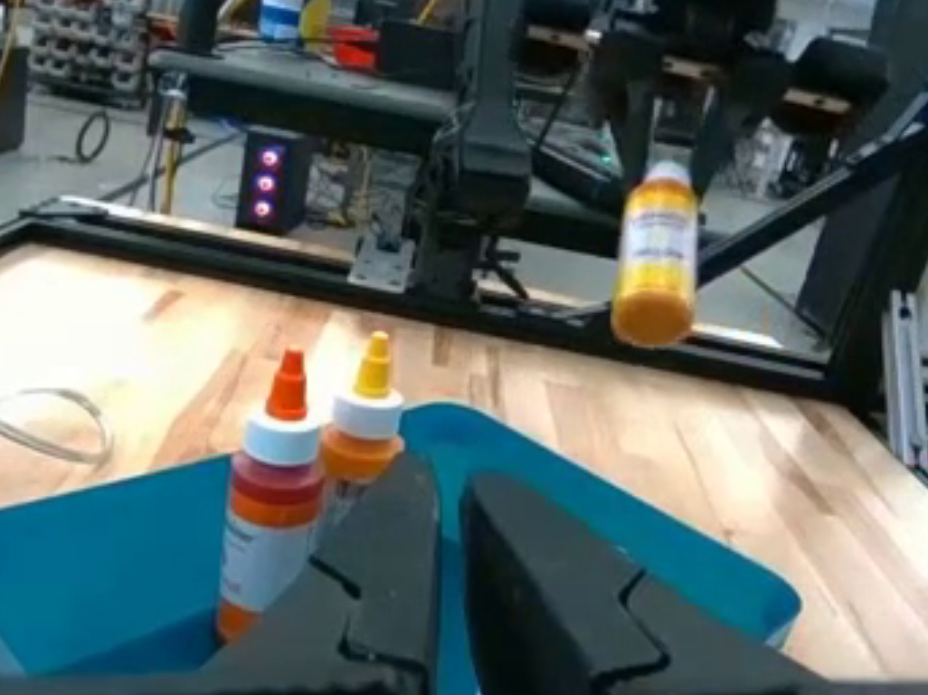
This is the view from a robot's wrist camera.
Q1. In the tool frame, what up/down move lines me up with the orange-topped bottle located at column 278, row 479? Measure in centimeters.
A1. down by 10.2 centimetres

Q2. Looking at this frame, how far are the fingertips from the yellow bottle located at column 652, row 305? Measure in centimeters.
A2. about 33.6 centimetres

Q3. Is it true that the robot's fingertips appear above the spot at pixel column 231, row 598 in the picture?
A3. yes

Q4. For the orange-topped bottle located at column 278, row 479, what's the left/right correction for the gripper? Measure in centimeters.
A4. left by 4.8 centimetres

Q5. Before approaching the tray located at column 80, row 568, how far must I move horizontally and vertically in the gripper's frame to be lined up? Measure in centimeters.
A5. left by 12.3 centimetres; down by 13.7 centimetres

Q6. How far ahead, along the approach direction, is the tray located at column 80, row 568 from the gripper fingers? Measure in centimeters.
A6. about 18.4 centimetres

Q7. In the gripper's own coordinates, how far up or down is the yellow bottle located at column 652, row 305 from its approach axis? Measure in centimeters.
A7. down by 7.1 centimetres

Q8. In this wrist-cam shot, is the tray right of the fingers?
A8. no

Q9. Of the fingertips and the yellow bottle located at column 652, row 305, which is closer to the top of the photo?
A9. the yellow bottle located at column 652, row 305

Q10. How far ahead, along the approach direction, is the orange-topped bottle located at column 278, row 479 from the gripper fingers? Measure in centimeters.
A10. about 19.1 centimetres

